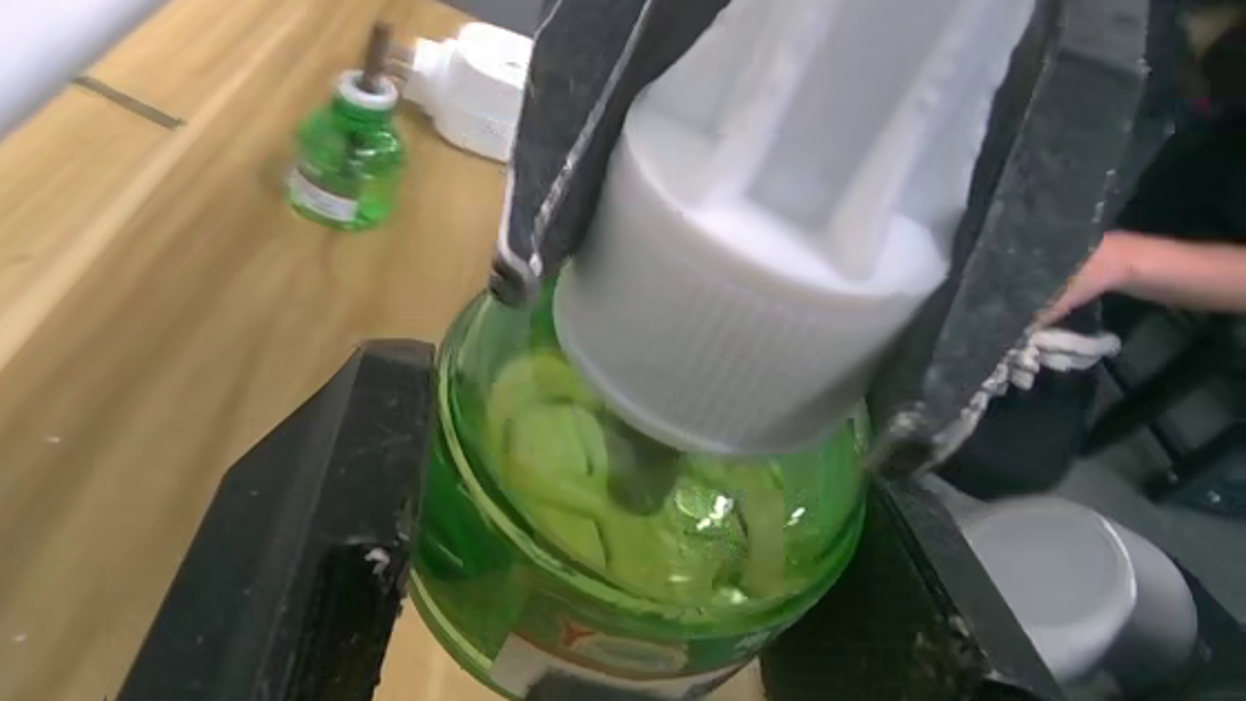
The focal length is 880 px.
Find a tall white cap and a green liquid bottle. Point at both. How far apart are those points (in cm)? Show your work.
Tall white cap: pixel (788, 183), depth ≈ 5.6 cm
Green liquid bottle: pixel (550, 550), depth ≈ 7.0 cm
Offset in the image plane ≈ 3.0 cm
Depth offset = 7.0 − 5.6 = 1.4 cm
Straight-line distance = √(offset in the image plane² + depth offset²) = √(3.0² + 1.4²) = 3.3 cm
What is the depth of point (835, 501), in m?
0.07
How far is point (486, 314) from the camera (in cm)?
7.7
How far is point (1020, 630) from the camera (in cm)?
6.9
